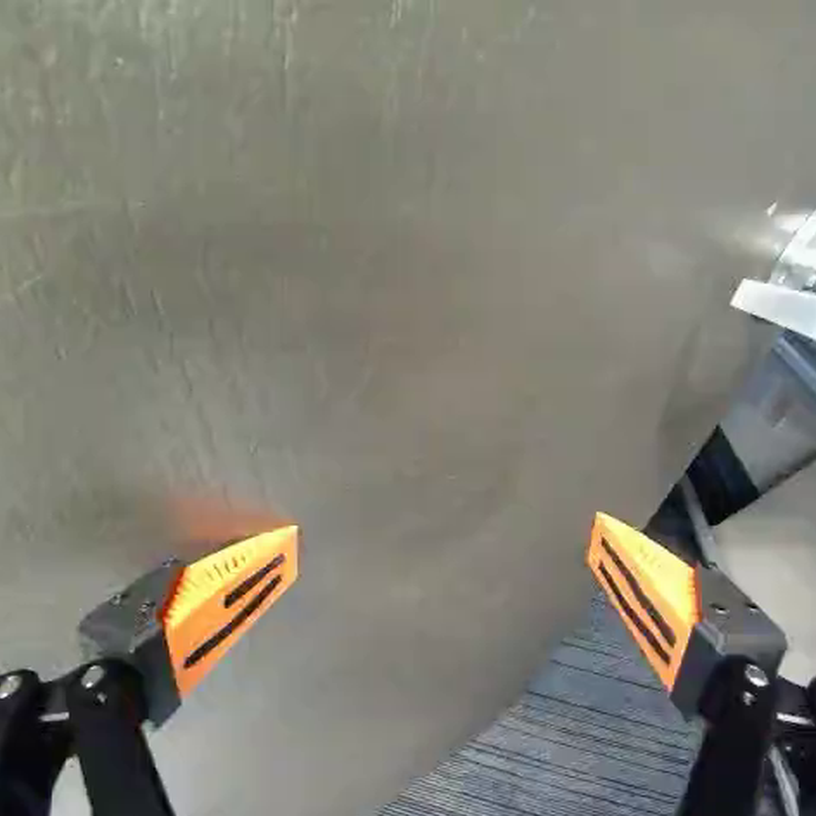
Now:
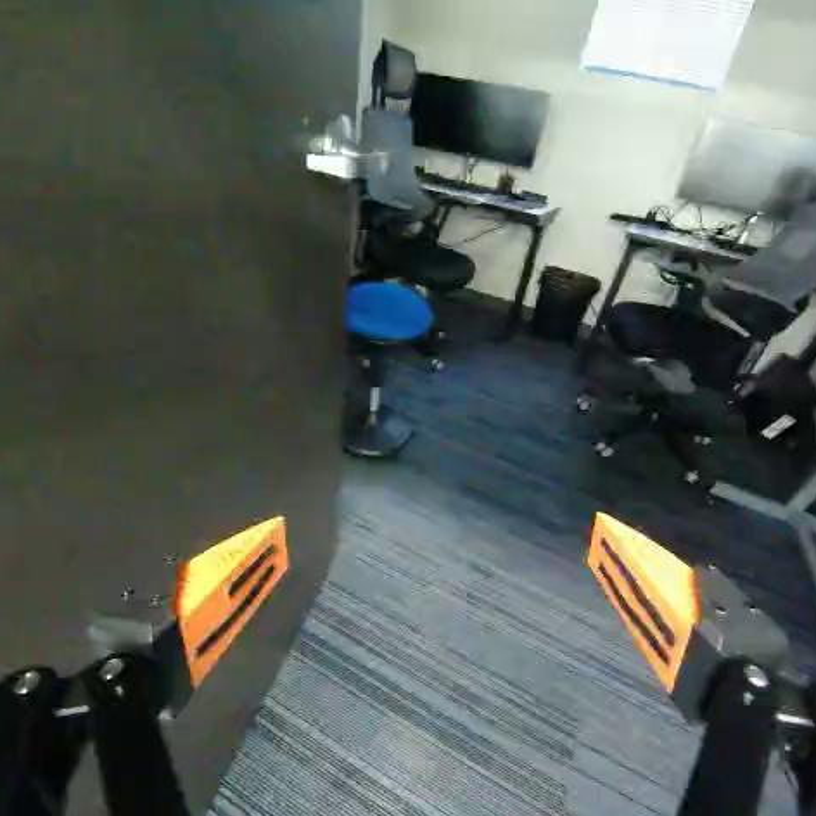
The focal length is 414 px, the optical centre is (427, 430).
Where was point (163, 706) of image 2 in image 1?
on the gripper
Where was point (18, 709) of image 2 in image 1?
on the gripper
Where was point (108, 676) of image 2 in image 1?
on the gripper
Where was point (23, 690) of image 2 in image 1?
on the gripper
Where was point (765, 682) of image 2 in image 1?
on the gripper
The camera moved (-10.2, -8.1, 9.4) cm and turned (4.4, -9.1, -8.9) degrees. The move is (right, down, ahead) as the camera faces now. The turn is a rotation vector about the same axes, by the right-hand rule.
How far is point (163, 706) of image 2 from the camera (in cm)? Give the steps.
In image 1: it moves with the camera, so can't triangulate
Depth by eye ≈ 11.1 cm
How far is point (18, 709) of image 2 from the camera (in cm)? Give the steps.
In image 1: it moves with the camera, so can't triangulate
Depth by eye ≈ 9.3 cm
